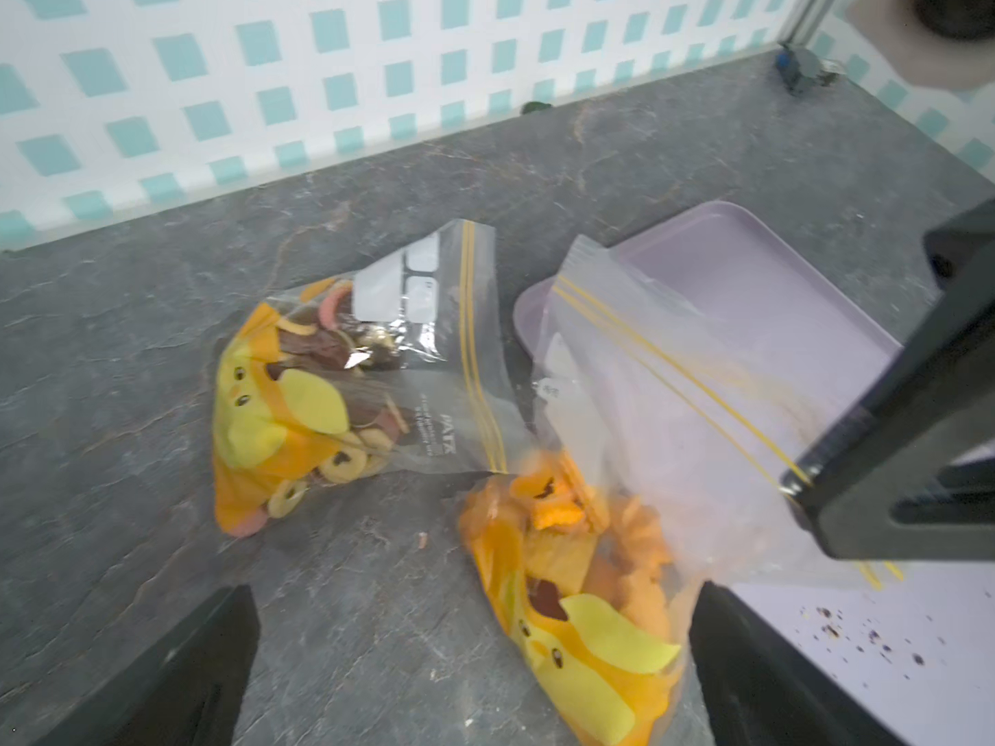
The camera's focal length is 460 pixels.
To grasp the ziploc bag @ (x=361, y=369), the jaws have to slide left.
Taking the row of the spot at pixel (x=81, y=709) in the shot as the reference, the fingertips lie above it.
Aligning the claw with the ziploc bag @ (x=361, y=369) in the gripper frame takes 64 millimetres to the left and 41 millimetres down.
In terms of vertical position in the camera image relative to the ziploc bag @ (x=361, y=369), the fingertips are further down.
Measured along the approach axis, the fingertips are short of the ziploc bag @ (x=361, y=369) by 175 millimetres.
